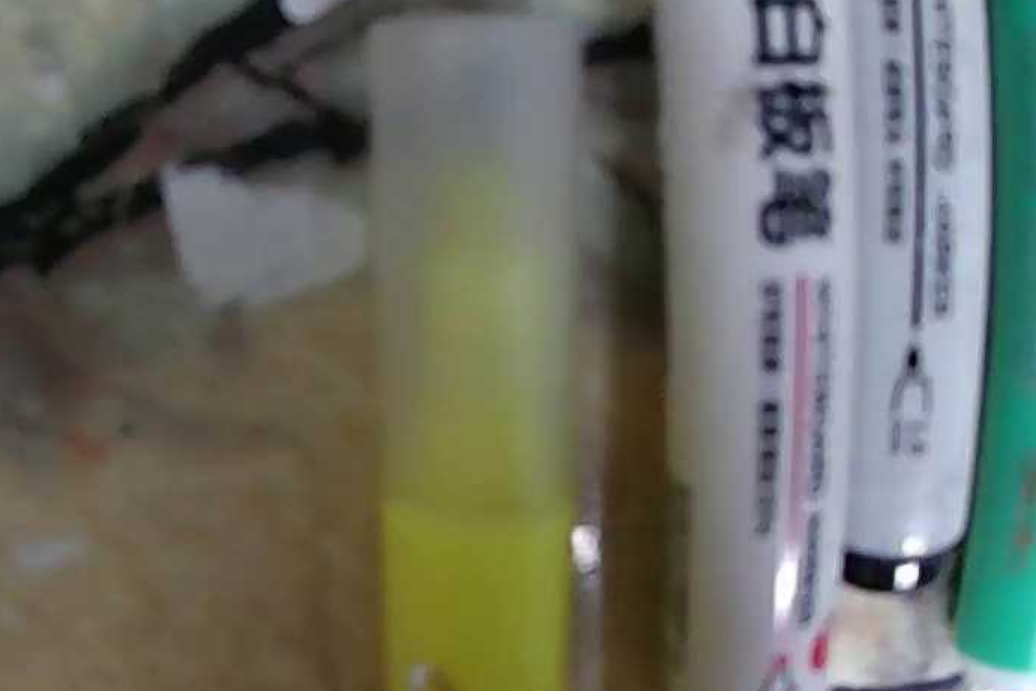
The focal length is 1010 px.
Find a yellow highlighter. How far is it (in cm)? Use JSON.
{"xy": [475, 99], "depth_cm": 6.5}
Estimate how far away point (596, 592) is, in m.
0.09
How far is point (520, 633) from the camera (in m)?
0.07
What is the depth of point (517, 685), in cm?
7.3
